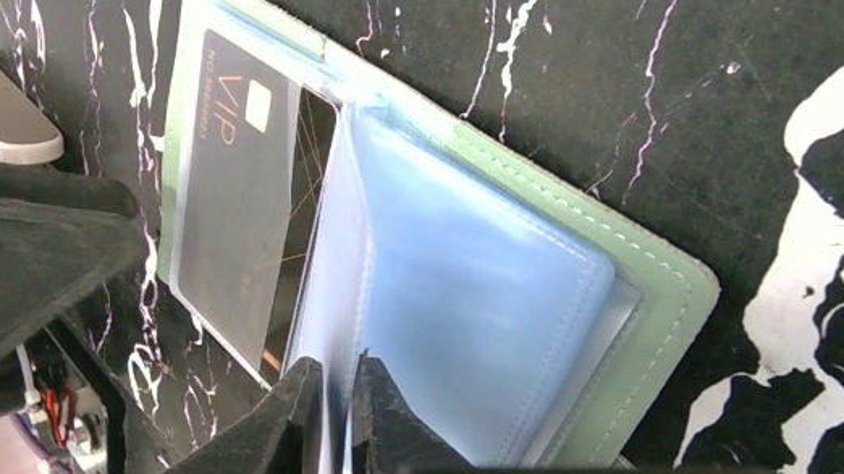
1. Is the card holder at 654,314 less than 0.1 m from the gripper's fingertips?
yes
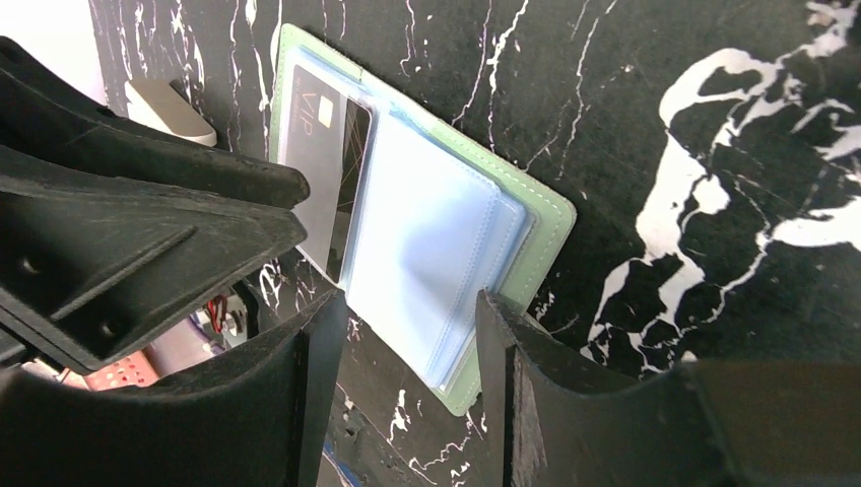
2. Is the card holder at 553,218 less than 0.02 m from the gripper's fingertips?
no
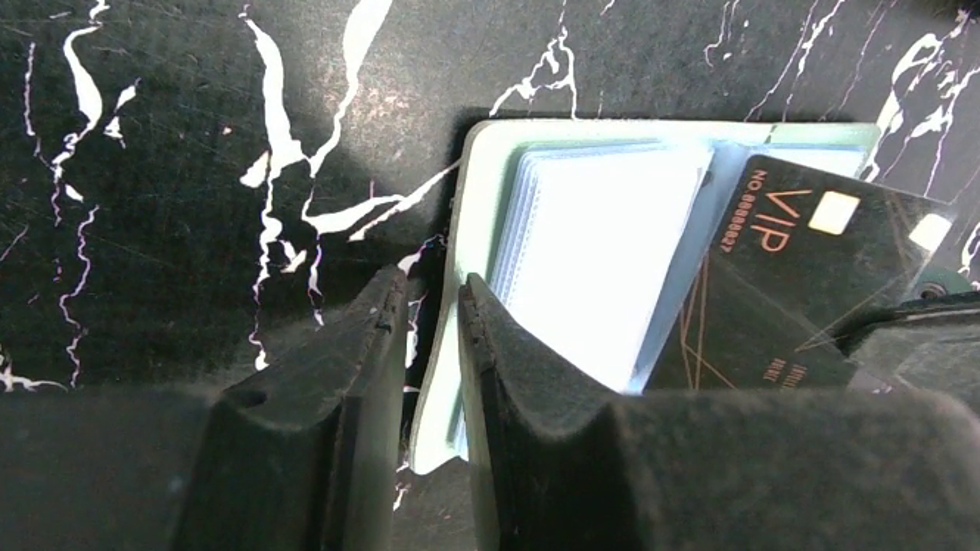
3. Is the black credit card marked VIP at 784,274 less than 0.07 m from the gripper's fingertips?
no
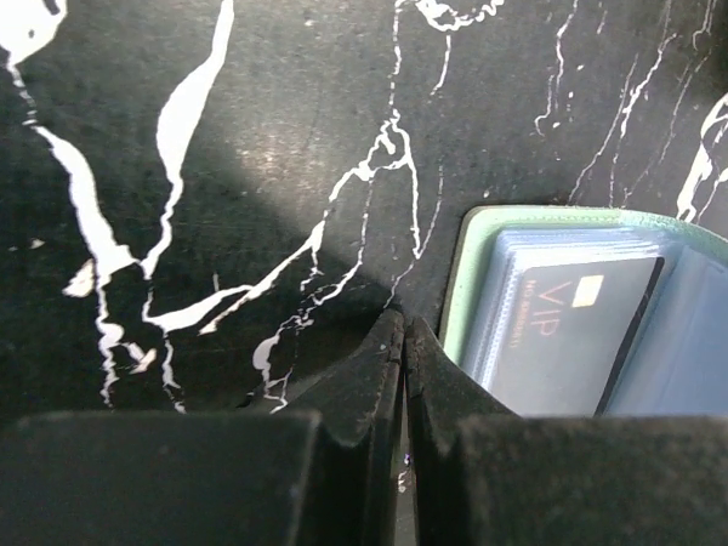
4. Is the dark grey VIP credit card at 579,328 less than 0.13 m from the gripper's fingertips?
yes
